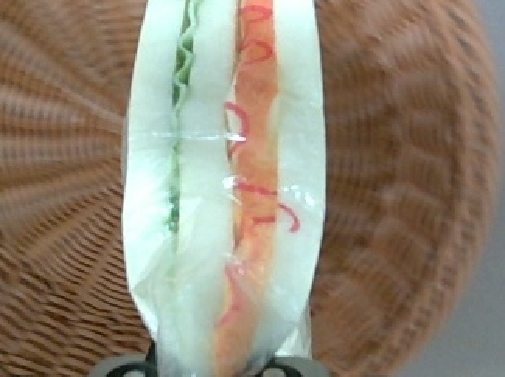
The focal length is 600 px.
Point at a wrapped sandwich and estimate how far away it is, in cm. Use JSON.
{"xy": [226, 176], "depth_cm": 13.7}
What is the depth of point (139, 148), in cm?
14.0
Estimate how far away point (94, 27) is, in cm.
28.8
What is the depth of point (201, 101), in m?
0.143
